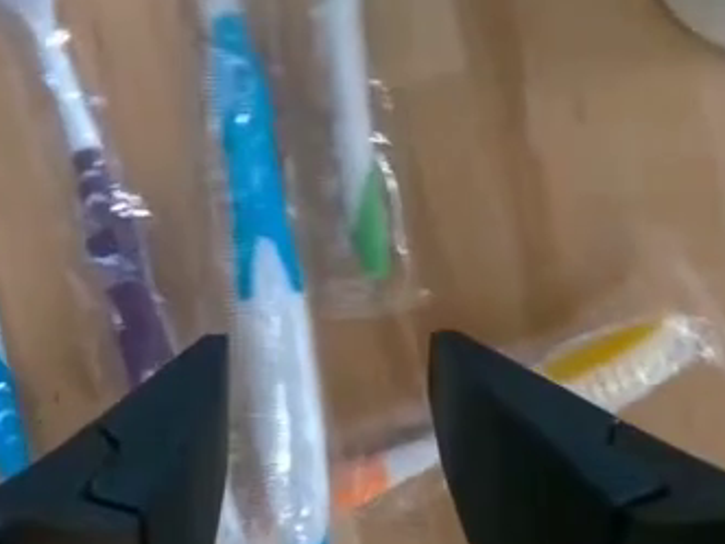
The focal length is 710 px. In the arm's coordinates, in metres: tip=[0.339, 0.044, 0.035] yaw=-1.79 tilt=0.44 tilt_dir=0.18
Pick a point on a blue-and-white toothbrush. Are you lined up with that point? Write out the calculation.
Blue-and-white toothbrush: pixel (258, 258)
Spot straight below the gripper: (359, 332)
Gap right in the image ≈ -0.019 m
Gap up in the image ≈ 0.015 m
Image right, in the arm's axes = (cos(yaw), sin(yaw)) = (cos(-1.79), sin(-1.79)) = (-0.217, -0.976)
Image up, in the arm's axes = (-sin(yaw), cos(yaw)) = (0.976, -0.217)
Move = gap right * image right + gap up * image up = -0.019 * (-0.217, -0.976) + 0.015 * (0.976, -0.217) = (0.019, 0.015) m
New position = tip + move = (0.339, 0.044) + (0.019, 0.015) = (0.358, 0.059) m
Length of the move = sqrt(0.019^2 + 0.015^2) = 0.024 m
Lined up (within 0.02 m)? 0.024 >= 0.02, so no
